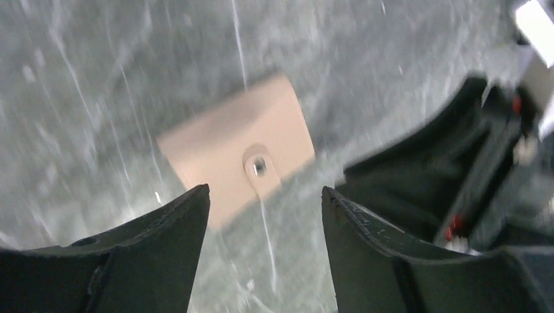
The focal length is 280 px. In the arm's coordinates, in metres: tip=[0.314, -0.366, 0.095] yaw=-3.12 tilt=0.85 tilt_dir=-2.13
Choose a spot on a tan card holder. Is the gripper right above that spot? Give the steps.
Tan card holder: at (243, 147)
Going straight down, the gripper lands at: (218, 165)
Gap right in the image ≈ 0.018 m
Gap up in the image ≈ 0.013 m
Image right, in the arm's axes = (cos(yaw), sin(yaw)) = (cos(-3.12), sin(-3.12)) = (-1.000, -0.022)
Image up, in the arm's axes = (-sin(yaw), cos(yaw)) = (0.022, -1.000)
Move = gap right × image right + gap up × image up = 0.018 × (-1.000, -0.022) + 0.013 × (0.022, -1.000) = (-0.018, -0.013) m
Goal = tip + move = (0.314, -0.366) + (-0.018, -0.013) = (0.296, -0.379) m
Length of the move = √((-0.018)² + (-0.013)²) = 0.022 m
Lined up (within 0.02 m)? 0.022 ≥ 0.02, so no
